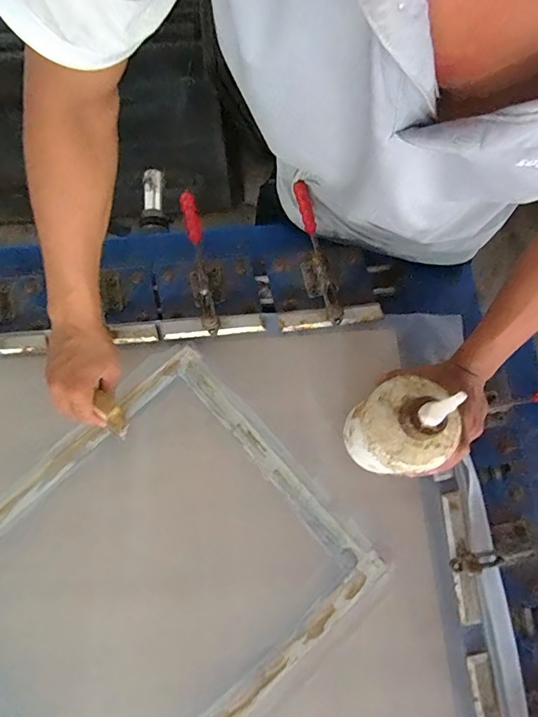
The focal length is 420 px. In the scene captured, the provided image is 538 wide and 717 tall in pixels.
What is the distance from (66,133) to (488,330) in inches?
18.15

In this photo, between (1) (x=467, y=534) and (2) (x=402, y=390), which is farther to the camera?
(1) (x=467, y=534)

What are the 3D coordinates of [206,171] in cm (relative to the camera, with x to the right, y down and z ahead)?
(-19.5, -58.2, 131.2)

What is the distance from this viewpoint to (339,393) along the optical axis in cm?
58.9

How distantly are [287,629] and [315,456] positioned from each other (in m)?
0.208

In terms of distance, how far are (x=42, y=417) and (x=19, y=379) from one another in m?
0.070

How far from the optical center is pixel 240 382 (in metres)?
0.593

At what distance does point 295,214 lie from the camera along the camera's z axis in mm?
655

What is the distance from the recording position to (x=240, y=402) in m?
0.581

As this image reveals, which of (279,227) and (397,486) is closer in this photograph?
(397,486)

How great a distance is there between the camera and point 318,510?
540 mm

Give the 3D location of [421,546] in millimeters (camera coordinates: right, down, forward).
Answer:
(193, 238, 533)

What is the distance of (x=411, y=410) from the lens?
1.281 feet

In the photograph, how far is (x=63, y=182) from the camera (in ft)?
1.247

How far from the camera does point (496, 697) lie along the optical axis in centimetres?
47.4

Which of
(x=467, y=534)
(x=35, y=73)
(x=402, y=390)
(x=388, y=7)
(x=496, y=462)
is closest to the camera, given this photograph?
(x=388, y=7)

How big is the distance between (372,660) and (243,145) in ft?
4.599

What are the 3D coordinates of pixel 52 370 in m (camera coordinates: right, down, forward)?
(-0.237, 0.013, 0.460)

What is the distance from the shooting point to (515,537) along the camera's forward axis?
0.514m

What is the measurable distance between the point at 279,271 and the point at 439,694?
57.1 centimetres

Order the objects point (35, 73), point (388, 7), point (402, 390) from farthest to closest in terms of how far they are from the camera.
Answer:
point (402, 390), point (35, 73), point (388, 7)

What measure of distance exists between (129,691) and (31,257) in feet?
1.973

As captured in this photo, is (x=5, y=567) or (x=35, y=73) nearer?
(x=35, y=73)
